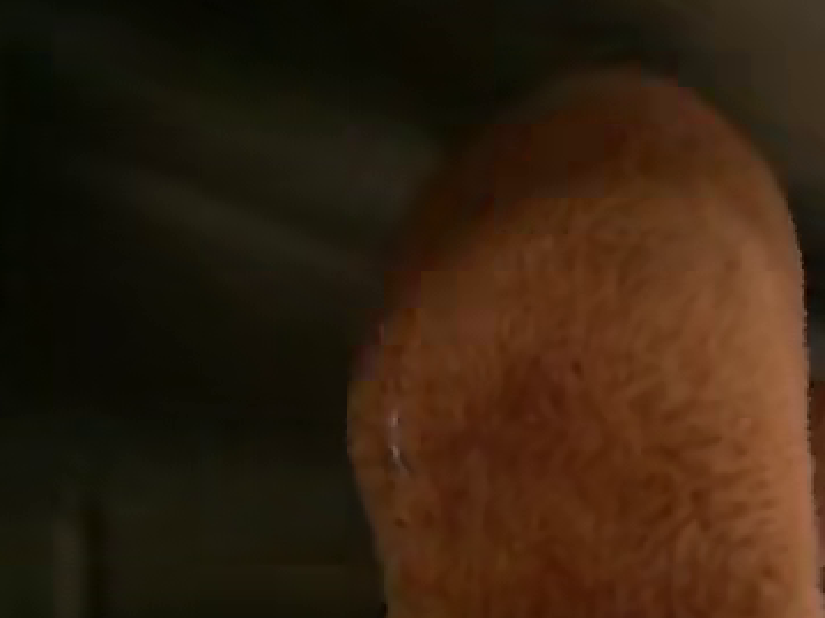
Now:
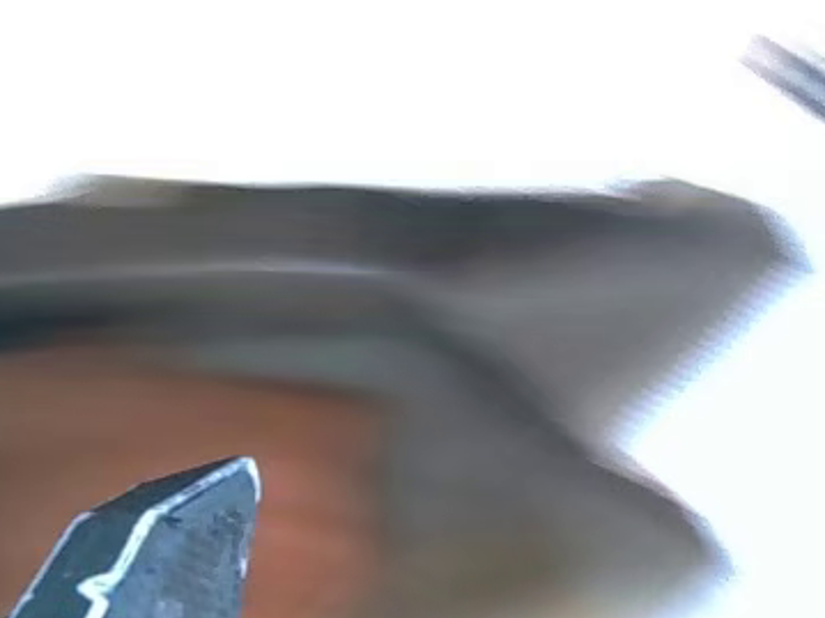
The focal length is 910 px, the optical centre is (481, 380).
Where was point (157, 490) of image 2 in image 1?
on the gripper
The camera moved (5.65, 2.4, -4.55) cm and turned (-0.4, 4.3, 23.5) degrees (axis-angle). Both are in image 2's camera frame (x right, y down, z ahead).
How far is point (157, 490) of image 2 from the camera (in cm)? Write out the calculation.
Same point in image 1: it moves with the camera, so can't triangulate
Estimated depth ≈ 8.1 cm
